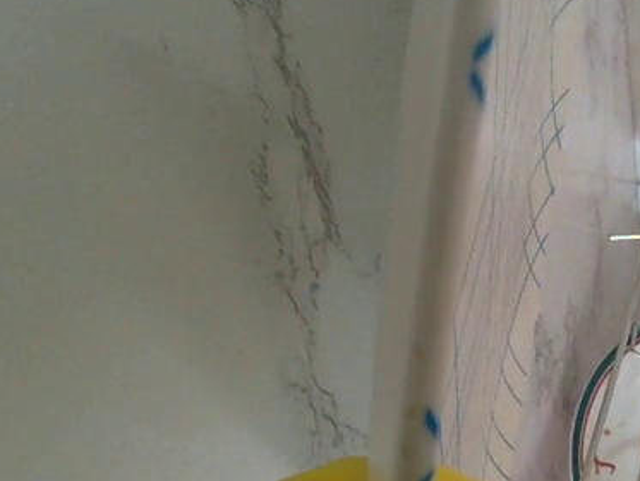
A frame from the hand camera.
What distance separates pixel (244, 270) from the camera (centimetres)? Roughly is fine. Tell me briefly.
The camera sees pixel (244, 270) at a depth of 13 centimetres.
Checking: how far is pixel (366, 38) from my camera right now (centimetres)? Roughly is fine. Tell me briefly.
The distance from the camera to pixel (366, 38) is 15 centimetres.
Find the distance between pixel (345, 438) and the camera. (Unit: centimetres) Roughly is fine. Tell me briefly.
Pixel (345, 438) lies at roughly 17 centimetres from the camera.
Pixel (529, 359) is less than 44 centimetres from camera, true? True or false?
True.
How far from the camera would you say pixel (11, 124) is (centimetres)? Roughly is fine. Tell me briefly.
Pixel (11, 124) lies at roughly 9 centimetres from the camera.
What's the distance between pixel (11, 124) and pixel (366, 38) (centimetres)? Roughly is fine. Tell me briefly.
Measured point to point, pixel (11, 124) and pixel (366, 38) are 8 centimetres apart.
